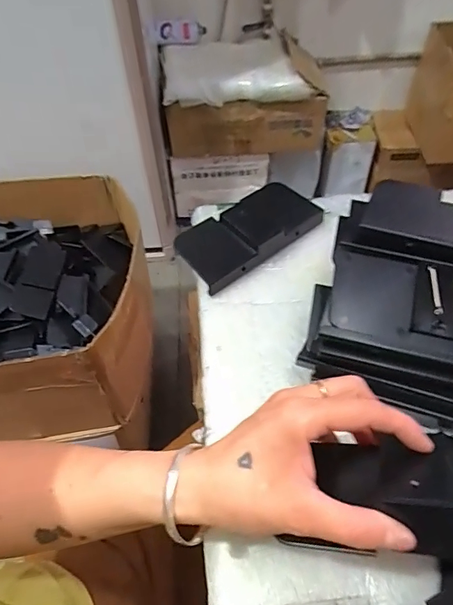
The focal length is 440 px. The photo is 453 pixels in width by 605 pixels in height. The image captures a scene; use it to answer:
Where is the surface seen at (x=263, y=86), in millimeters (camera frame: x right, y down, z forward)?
(111, -629, 1377)

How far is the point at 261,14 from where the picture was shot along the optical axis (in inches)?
59.91

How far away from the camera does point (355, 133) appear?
5.405ft

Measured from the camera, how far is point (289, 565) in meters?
0.282

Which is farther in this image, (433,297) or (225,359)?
(225,359)

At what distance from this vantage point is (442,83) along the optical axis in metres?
1.392

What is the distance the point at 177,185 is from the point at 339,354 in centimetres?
141.7

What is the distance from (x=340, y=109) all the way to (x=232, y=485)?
5.702 ft

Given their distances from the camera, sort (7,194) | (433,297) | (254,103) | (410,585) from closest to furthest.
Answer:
(410,585) < (433,297) < (7,194) < (254,103)

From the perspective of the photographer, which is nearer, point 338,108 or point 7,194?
point 7,194

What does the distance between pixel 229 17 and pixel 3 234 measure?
1091 mm

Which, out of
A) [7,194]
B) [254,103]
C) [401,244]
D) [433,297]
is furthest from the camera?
[254,103]

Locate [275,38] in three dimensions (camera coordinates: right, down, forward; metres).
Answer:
(0.161, -0.850, 1.535)

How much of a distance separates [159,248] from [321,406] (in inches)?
56.73

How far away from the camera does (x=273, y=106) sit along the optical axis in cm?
141.0

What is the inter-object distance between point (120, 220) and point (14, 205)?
243mm

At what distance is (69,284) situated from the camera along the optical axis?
0.962 meters

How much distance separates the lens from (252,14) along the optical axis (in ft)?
5.108

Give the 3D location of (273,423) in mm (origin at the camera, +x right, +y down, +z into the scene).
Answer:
(25, 66, 232)

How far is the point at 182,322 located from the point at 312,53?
3.595ft

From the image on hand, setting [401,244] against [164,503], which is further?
[401,244]

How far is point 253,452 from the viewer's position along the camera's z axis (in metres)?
0.232

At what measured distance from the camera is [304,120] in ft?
4.708
